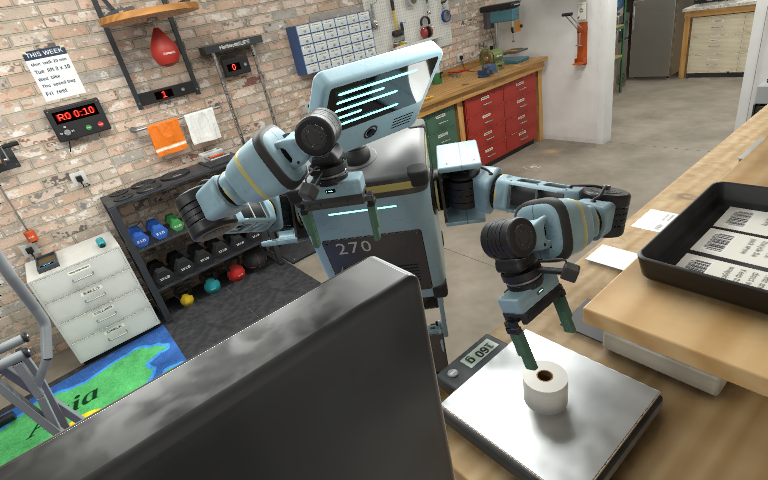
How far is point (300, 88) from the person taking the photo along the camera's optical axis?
12.087ft

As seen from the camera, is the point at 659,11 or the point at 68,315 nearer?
the point at 68,315

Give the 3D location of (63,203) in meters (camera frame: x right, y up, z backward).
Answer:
(-2.068, 0.235, -2.868)

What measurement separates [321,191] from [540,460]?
591 mm

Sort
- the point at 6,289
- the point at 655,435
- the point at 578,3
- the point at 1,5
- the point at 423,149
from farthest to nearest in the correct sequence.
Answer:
the point at 578,3
the point at 6,289
the point at 1,5
the point at 423,149
the point at 655,435

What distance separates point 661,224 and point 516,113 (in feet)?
11.480

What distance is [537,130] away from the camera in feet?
16.346

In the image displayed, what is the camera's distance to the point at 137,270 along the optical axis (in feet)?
10.536

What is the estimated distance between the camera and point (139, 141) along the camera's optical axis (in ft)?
10.003

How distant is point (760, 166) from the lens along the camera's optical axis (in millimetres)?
639

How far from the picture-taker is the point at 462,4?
4.557 meters

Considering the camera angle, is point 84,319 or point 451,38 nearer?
point 84,319

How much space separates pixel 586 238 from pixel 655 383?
0.364 m

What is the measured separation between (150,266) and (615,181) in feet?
12.285

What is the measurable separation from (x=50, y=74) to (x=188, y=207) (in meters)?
2.604

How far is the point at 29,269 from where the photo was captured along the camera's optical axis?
106.62 inches

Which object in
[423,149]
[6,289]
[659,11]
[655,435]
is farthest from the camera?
[659,11]

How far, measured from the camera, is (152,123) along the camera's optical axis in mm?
3074

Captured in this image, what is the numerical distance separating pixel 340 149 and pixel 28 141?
9.298 ft

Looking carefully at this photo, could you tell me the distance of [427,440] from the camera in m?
0.343

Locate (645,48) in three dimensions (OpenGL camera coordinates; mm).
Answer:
(3762, 2755, -6395)

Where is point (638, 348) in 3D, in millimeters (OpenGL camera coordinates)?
(526, -224, -918)

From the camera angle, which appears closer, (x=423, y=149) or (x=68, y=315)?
(x=423, y=149)
